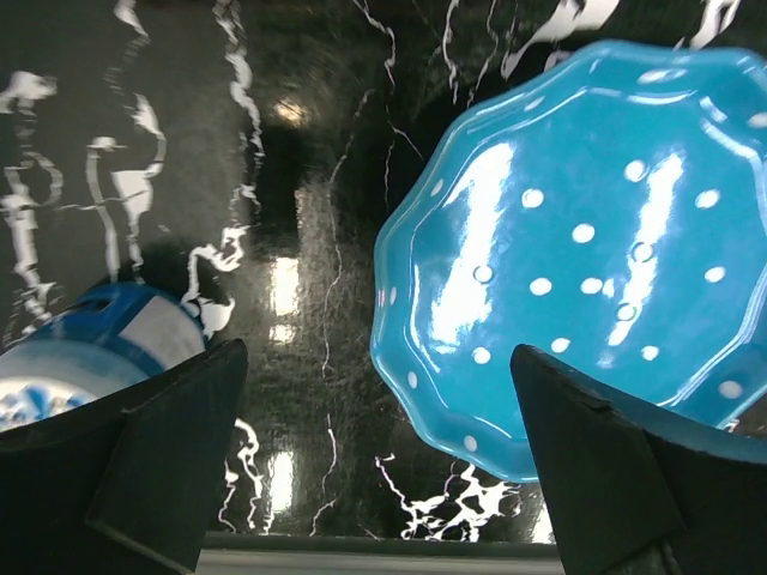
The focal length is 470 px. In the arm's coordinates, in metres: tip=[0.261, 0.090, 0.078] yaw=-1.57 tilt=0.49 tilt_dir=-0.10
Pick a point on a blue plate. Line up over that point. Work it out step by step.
Blue plate: pixel (581, 218)
Spot straight below the gripper: (374, 302)
Offset right in the picture ≈ 0.086 m
Offset up in the picture ≈ 0.031 m
Picture right, in the arm's axes = (cos(yaw), sin(yaw)) = (cos(-1.57), sin(-1.57)) = (0.001, -1.000)
Picture up, in the arm's axes = (-sin(yaw), cos(yaw)) = (1.000, 0.001)
Move = offset right × picture right + offset up × picture up = 0.086 × (0.001, -1.000) + 0.031 × (1.000, 0.001) = (0.031, -0.086) m
New position = tip + move = (0.261, 0.090) + (0.031, -0.086) = (0.292, 0.004) m
Length of the move = √(0.031² + (-0.086)²) = 0.091 m
Already lined up (within 0.02 m)? 0.091 ≥ 0.02, so no
